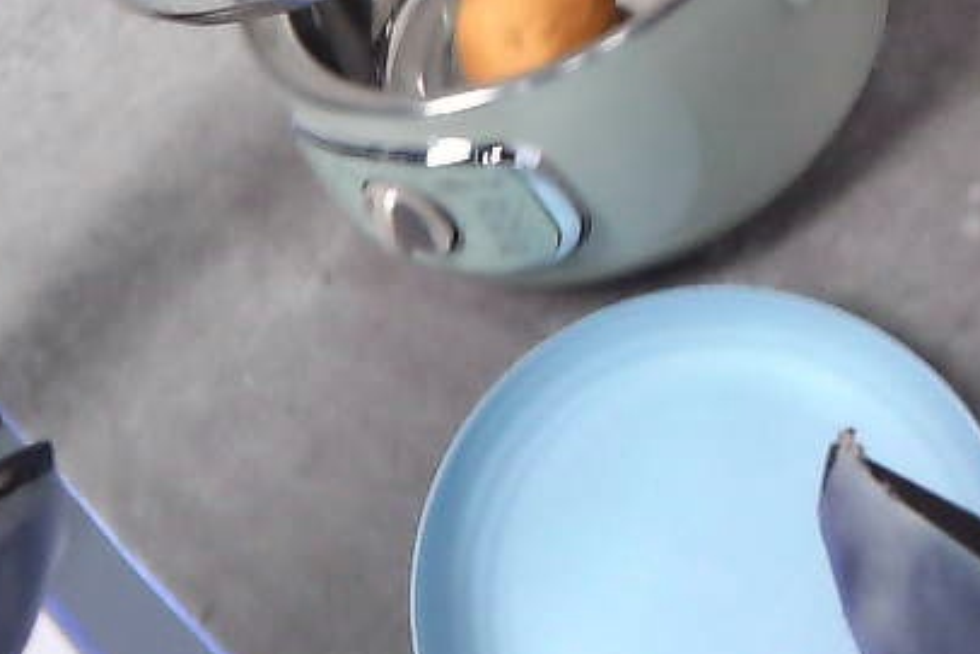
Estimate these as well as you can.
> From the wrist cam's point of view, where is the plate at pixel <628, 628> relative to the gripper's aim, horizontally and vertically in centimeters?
right by 6.3, down by 18.0
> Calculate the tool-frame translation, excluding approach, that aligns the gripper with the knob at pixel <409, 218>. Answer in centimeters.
left by 1.3, down by 5.7
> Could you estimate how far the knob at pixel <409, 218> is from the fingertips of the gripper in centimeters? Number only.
26.9
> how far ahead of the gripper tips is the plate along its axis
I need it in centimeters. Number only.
18.7
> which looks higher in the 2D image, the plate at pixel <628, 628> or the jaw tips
the jaw tips
